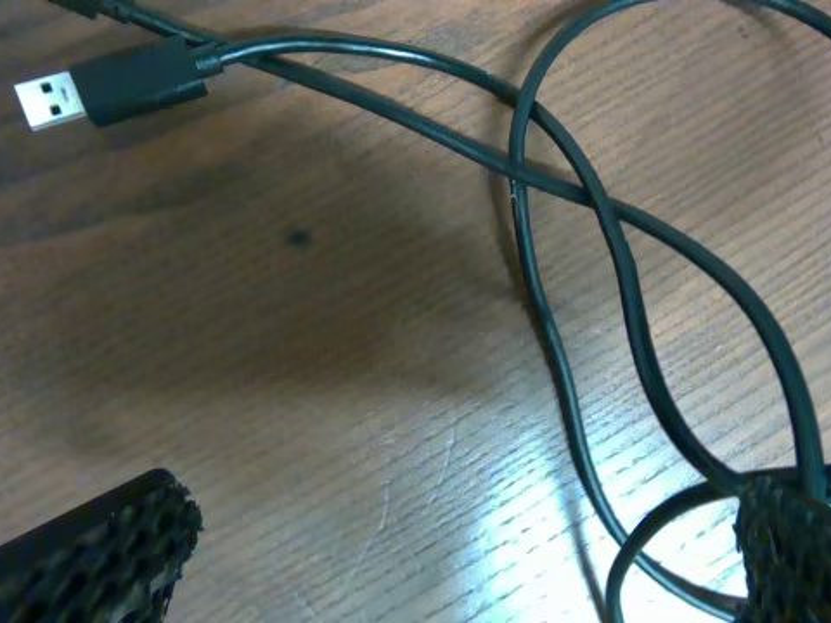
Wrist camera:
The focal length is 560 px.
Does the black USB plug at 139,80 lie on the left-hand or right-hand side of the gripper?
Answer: left
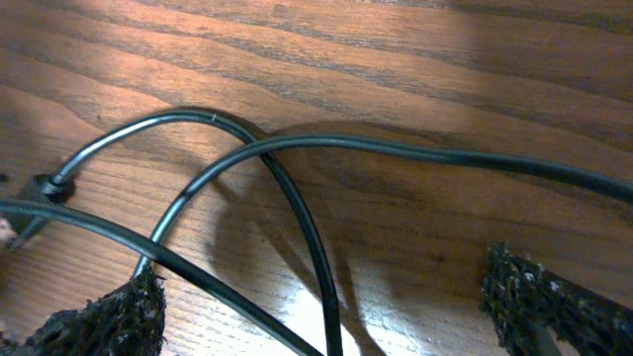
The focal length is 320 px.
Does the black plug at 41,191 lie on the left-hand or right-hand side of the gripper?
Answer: left
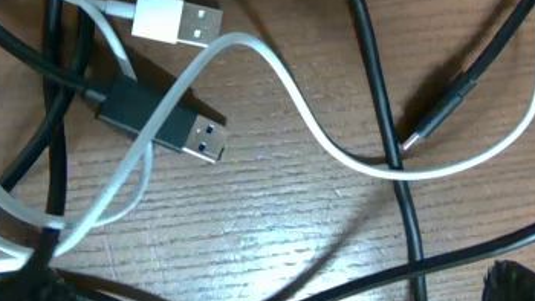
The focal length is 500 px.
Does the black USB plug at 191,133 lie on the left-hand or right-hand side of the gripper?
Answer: left
